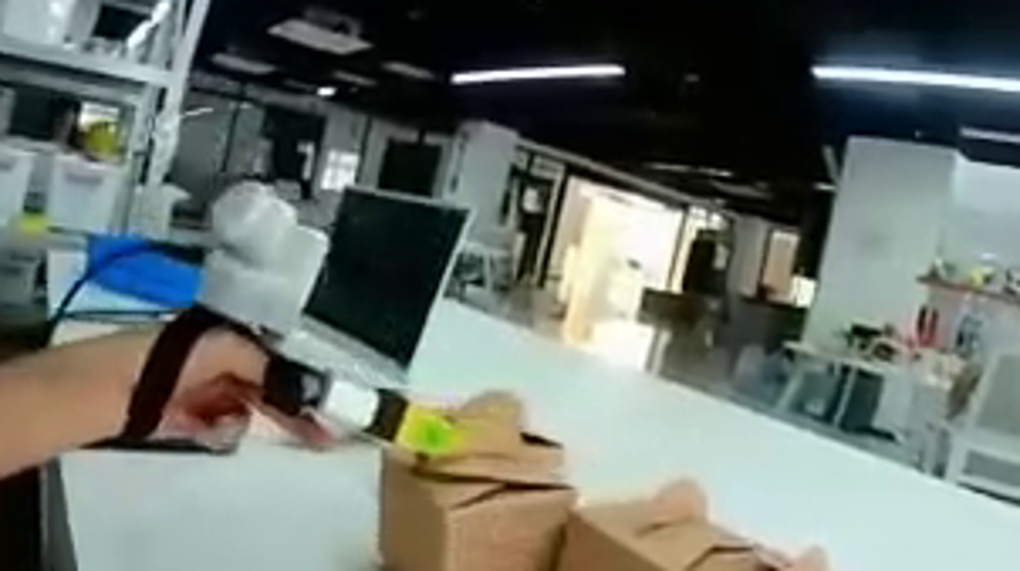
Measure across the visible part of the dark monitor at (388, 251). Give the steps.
Actual span ≈ 21.4 cm
Endpoints: (358, 338), (408, 198)
Span in the image = √((408 - 358)² + (338 - 198)²) = 149 px
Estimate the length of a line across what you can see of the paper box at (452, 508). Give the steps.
Actual span ≈ 11.8 cm
Endpoints: (383, 508), (569, 508)
Span in the image = 569 - 383 = 186 px
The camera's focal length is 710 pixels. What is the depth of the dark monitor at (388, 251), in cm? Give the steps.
Distance = focal length · actual span / span in the image = 710 · 21.4 / 149 = 102.0 cm
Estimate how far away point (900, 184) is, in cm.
500.8
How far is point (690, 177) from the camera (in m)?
5.376
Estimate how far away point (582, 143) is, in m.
5.301
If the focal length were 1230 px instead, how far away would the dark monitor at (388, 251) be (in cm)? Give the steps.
Distance = focal length · actual span / span in the image = 1230 · 21.4 / 149 = 176.7 cm
